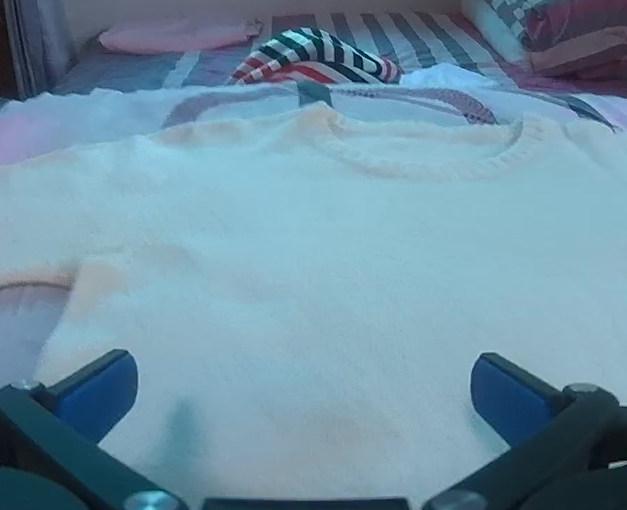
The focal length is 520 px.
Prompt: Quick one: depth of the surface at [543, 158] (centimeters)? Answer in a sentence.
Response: Its depth is about 31.6 centimeters.

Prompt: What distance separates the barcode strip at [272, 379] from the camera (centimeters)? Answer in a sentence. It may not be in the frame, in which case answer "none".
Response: none

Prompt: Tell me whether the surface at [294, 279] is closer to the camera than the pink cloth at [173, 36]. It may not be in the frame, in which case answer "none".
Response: yes

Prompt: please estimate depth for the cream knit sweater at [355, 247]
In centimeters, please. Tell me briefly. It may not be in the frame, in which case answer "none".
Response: Around 24.9 centimeters.

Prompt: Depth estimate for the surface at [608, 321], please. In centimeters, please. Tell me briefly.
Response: Approximately 20.1 centimeters.

